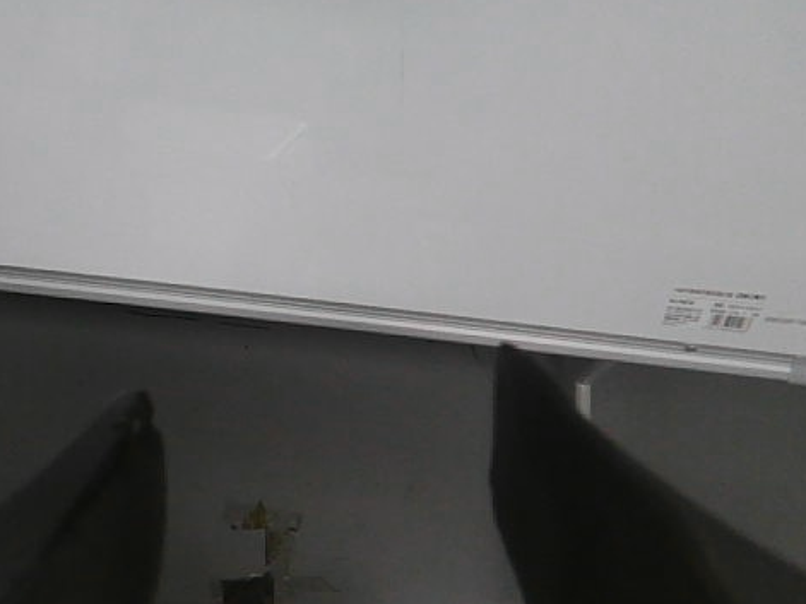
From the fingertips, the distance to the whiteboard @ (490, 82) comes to 29.2 centimetres.
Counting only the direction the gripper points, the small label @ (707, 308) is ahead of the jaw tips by 29.5 centimetres.
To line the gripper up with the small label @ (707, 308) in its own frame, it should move 19.6 centimetres to the right and 12.6 centimetres down.
